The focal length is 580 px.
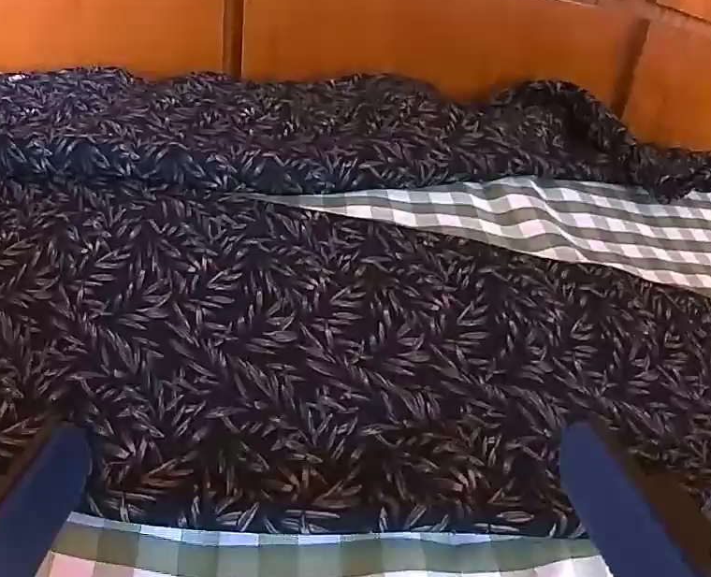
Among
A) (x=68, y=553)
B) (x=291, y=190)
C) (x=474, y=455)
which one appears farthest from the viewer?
(x=291, y=190)

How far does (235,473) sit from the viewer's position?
234 mm

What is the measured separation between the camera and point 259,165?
0.398m

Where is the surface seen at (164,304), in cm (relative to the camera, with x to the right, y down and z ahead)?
(-10.5, 0.9, 30.5)

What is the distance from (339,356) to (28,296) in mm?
183

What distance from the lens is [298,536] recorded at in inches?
9.10

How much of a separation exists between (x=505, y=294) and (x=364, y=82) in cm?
31.1

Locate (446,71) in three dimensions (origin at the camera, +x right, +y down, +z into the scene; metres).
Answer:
(0.108, -0.250, 0.630)

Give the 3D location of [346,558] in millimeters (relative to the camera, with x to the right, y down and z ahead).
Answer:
(-2, 115, 226)

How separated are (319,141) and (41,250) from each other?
0.223m

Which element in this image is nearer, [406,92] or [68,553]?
[68,553]

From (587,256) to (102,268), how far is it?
1.130 feet

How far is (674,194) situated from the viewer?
0.483 m

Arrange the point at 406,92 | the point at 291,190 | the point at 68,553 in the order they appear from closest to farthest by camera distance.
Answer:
the point at 68,553 < the point at 291,190 < the point at 406,92

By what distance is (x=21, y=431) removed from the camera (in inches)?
9.20

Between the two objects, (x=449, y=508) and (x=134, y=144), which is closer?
(x=449, y=508)

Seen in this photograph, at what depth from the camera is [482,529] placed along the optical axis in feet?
0.743

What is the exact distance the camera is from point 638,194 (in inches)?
19.81

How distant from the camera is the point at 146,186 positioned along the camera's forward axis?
0.385 meters

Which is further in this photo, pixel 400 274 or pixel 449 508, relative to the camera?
pixel 400 274

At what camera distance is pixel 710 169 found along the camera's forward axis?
19.54 inches

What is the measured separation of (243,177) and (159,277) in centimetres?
11.1

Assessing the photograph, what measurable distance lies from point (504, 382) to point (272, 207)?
0.190m
